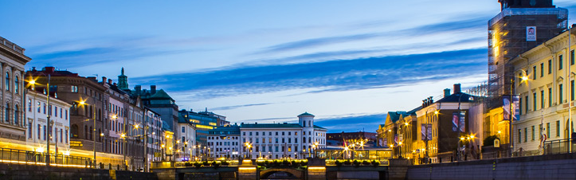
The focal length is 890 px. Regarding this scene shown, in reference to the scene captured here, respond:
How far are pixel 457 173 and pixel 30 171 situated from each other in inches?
1421

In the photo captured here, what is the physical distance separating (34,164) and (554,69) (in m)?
43.6

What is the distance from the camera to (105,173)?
79.6m

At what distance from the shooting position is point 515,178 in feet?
190

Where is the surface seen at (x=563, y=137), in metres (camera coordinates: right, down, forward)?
(23.26, 4.00, 75.64)

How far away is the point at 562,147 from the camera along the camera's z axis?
1991 inches

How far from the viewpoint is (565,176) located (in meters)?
48.3

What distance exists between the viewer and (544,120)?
80.0 meters

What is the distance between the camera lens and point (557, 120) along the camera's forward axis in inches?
3026

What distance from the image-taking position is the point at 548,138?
79323mm

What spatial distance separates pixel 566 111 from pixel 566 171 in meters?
26.8

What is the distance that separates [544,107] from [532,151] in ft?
60.2

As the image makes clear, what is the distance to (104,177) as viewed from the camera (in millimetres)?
78566

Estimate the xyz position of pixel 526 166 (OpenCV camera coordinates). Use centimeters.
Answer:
(1481, 478, 5573)

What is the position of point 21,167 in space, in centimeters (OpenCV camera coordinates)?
(-1683, 491, 5628)

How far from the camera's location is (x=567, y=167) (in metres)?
47.9
